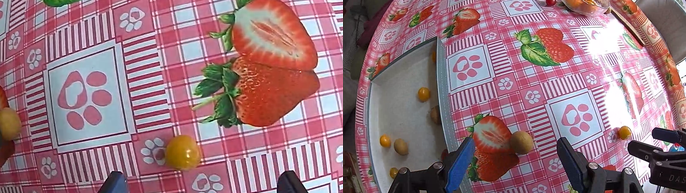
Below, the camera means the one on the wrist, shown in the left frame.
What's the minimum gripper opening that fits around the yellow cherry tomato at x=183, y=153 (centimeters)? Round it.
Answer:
Approximately 2 cm.
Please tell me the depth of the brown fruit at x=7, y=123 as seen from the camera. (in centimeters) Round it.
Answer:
Roughly 16 cm.
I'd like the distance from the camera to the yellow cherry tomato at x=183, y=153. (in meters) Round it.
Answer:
Its depth is about 0.14 m.
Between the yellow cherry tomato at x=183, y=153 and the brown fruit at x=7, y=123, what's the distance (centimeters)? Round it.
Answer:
Looks like 15 cm.
